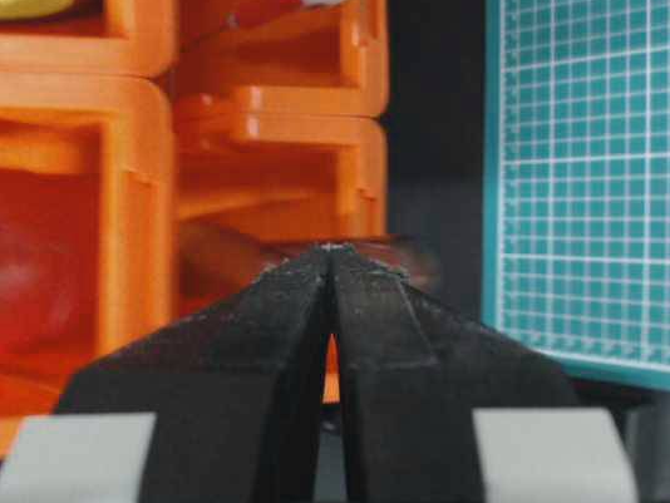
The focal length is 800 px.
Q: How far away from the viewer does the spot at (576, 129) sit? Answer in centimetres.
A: 40.4
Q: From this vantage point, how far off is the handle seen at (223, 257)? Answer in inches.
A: 14.8
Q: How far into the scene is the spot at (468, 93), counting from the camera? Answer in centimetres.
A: 44.6
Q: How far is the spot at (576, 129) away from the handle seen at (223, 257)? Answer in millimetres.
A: 189
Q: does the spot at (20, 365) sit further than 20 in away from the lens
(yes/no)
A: no
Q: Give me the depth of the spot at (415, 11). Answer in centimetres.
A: 46.7
